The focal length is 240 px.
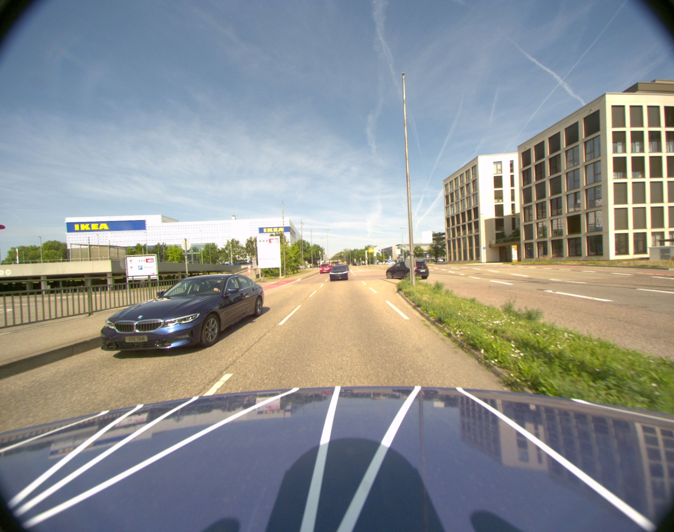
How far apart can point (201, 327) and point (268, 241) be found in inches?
1140

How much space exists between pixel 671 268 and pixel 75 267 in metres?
52.9

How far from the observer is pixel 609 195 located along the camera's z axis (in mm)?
32731

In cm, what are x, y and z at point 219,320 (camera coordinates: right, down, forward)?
(-261, 113, 520)

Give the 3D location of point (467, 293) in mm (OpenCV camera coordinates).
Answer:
(5986, 1173, 10936)

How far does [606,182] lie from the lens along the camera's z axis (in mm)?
32769

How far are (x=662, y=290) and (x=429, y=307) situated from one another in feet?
38.0

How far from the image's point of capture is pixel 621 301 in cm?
813

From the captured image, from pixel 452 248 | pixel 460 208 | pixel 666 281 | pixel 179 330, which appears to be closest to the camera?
pixel 179 330

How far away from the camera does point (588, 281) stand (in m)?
14.2

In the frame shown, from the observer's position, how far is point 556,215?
40.0m

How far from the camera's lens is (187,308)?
490 cm

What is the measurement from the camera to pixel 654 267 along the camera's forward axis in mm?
18046

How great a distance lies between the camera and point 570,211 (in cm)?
3798

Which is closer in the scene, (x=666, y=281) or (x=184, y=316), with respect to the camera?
(x=184, y=316)

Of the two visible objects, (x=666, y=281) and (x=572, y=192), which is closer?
(x=666, y=281)

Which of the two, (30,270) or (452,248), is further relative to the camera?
(452,248)

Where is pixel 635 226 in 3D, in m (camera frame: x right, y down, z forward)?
(41.57, -5.94, 33.13)

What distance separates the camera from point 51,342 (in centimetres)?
518

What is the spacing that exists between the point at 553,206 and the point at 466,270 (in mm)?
25645

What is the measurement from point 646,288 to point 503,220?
55.8m

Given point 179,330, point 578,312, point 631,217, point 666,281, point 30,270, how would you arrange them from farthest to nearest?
1. point 631,217
2. point 30,270
3. point 666,281
4. point 578,312
5. point 179,330

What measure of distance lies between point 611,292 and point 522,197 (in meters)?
46.4
